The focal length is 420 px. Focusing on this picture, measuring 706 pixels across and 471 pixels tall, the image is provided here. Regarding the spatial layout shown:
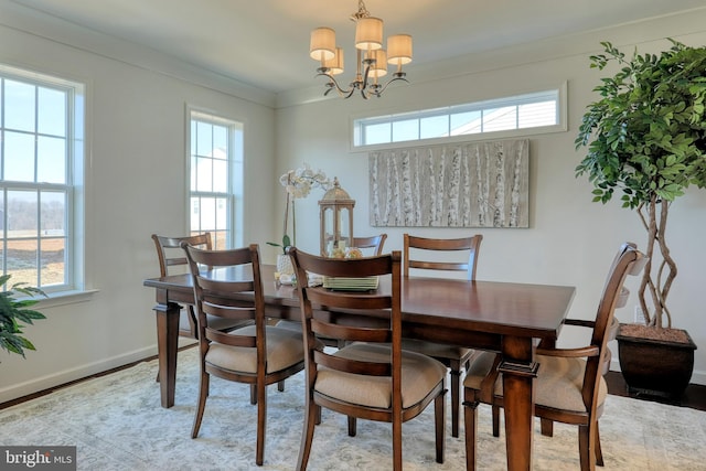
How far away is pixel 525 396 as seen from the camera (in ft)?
4.91

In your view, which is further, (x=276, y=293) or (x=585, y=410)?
(x=276, y=293)

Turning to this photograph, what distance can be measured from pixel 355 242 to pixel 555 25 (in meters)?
2.18

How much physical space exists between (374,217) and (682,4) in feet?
9.12

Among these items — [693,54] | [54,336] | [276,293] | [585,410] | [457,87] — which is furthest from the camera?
[457,87]

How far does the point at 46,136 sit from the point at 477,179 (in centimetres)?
332

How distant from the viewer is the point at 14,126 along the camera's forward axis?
2.79m

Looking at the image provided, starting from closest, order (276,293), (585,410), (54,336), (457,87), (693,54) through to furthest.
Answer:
1. (585,410)
2. (276,293)
3. (693,54)
4. (54,336)
5. (457,87)

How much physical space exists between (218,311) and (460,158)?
100 inches

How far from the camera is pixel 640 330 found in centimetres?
282

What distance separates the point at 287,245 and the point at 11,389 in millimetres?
2135

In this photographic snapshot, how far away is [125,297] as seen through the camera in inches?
135

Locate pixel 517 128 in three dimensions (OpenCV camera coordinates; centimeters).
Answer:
(138, -90, 350)

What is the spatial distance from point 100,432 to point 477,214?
3.07 m

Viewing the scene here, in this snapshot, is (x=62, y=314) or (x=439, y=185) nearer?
(x=62, y=314)

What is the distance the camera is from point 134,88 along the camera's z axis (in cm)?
344

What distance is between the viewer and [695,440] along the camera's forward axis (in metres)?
2.18

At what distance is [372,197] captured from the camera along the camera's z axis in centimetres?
418

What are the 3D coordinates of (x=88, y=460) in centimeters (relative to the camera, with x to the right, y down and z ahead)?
(-125, 107, 198)

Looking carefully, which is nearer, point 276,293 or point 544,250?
point 276,293

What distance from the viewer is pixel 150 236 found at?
3.59 m

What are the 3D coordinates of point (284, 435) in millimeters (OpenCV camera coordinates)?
(-370, 1072, 2240)

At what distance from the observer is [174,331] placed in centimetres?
250
